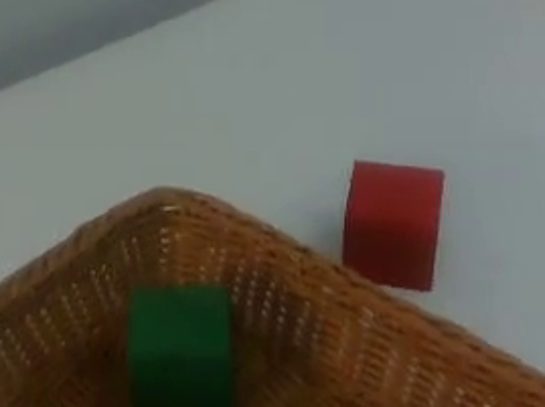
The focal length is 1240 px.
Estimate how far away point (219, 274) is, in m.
0.661
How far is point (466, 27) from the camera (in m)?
0.906
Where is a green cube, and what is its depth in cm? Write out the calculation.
Location: (177, 333)
Edge pixels: (128, 355), (231, 355)
Size in the image = 231 - 128 = 103 px
Physical size ~ 4.8 cm
Distance from the camera = focal length * physical size / size in the image = 1240 * 4.8 / 103 = 57.8 cm
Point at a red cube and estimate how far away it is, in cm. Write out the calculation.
Location: (394, 201)
Edge pixels: (344, 220), (439, 231)
Size in the image = sqrt((439 - 344)**2 + (231 - 220)**2) = 96 px
Physical size ~ 4.9 cm
Distance from the camera = focal length * physical size / size in the image = 1240 * 4.9 / 96 = 63.3 cm
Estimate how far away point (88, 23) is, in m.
0.939
